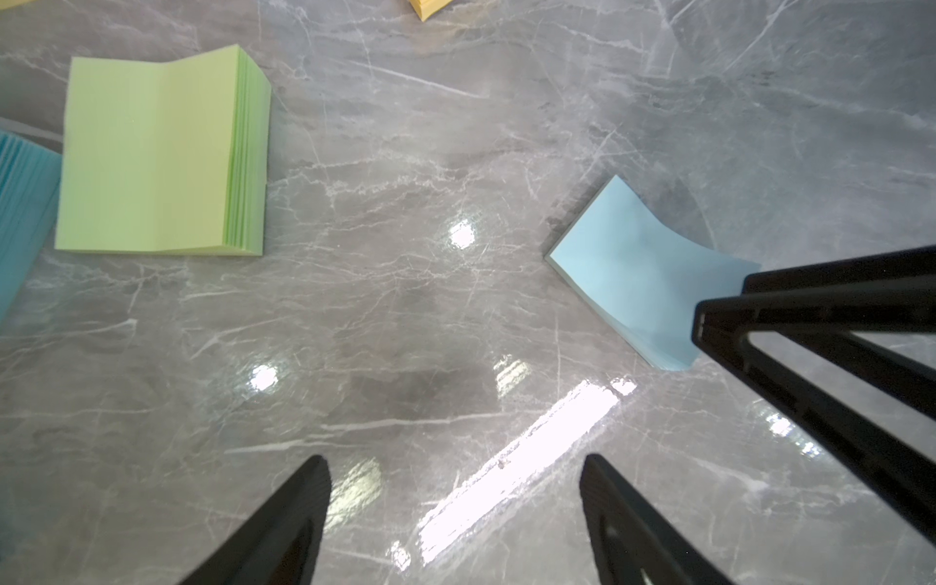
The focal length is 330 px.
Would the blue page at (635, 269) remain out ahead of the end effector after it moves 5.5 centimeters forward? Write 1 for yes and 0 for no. 1
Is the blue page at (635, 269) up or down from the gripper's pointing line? Up.
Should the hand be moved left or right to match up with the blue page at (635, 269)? Right.
